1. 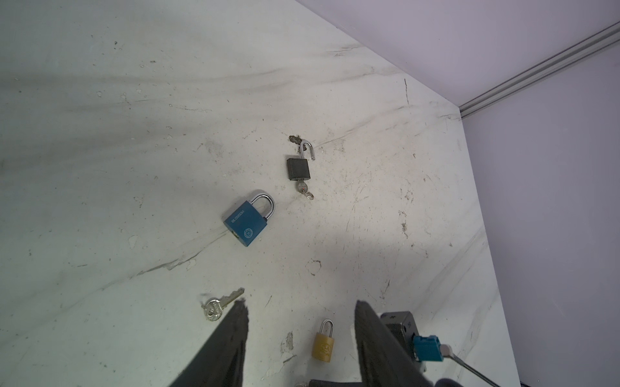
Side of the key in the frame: left.
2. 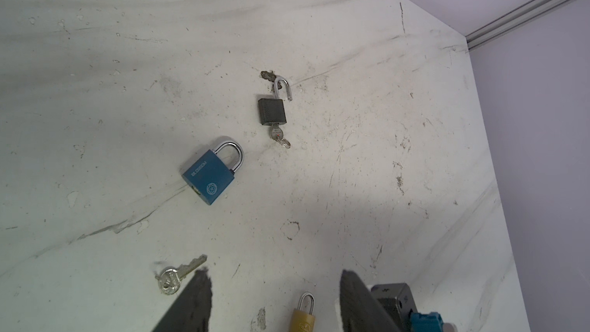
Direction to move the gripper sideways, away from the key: right.
